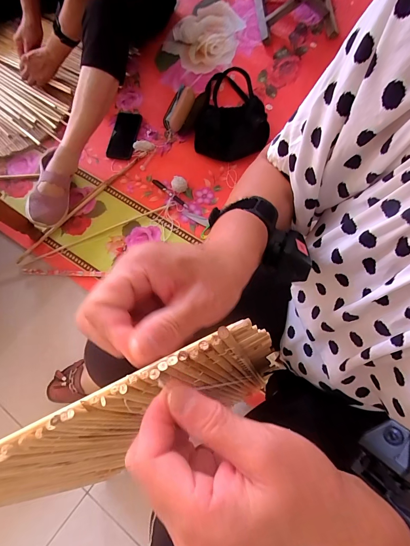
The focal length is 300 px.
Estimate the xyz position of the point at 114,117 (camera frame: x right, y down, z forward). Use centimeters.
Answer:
(-28.5, -48.9, 95.9)

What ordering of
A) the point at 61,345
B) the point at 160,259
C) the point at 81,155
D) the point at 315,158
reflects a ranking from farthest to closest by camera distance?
1. the point at 81,155
2. the point at 61,345
3. the point at 315,158
4. the point at 160,259

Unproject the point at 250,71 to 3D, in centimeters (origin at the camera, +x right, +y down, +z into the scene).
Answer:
(14.9, -65.7, 99.1)

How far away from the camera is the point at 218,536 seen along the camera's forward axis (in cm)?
12.6

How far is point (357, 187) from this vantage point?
0.28 metres

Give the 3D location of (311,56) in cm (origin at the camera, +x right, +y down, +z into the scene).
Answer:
(35.0, -71.3, 100.2)

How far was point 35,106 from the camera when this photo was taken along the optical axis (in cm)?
91.5

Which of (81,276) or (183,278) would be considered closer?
(183,278)

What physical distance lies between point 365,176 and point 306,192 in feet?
0.20

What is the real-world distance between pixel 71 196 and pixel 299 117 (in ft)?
2.48

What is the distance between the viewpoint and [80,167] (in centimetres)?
91.1

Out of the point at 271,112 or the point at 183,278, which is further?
the point at 271,112

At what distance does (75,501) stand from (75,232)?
2.175ft

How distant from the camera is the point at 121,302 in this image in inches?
6.72

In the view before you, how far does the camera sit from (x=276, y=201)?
0.33 m

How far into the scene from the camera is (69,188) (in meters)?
0.84

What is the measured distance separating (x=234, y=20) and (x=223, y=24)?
0.162ft

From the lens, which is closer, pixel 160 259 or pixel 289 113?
pixel 160 259

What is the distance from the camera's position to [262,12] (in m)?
1.08

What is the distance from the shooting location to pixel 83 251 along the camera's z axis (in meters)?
0.84

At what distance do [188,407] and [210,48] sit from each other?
120.4 cm

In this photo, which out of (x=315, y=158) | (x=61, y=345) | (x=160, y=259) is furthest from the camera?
(x=61, y=345)

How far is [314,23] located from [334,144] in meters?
1.12
